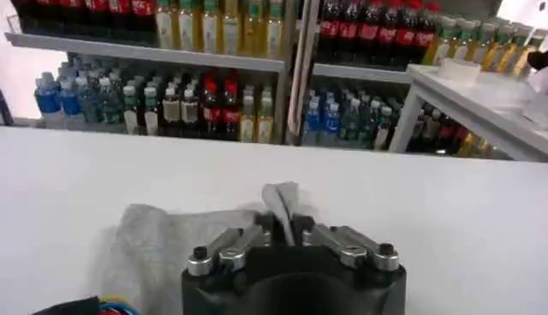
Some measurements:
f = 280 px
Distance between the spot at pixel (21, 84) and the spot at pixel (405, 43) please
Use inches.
53.2 inches.
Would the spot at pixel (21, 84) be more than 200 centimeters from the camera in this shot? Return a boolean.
False
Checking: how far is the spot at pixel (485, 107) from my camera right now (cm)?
56.9 centimeters.
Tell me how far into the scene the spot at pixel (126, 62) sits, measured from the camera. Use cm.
100.3 centimeters.
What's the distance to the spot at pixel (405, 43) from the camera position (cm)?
89.8 centimeters.
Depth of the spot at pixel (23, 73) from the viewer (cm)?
102.4 centimeters.
